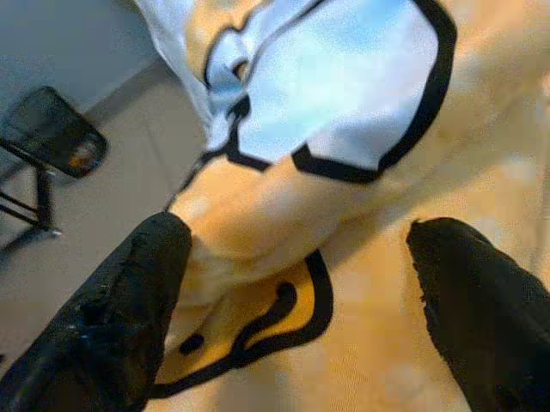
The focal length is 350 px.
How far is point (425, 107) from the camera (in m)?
0.094
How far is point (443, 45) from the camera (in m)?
0.094
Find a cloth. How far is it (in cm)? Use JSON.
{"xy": [418, 92], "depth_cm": 9.3}
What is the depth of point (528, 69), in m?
0.098
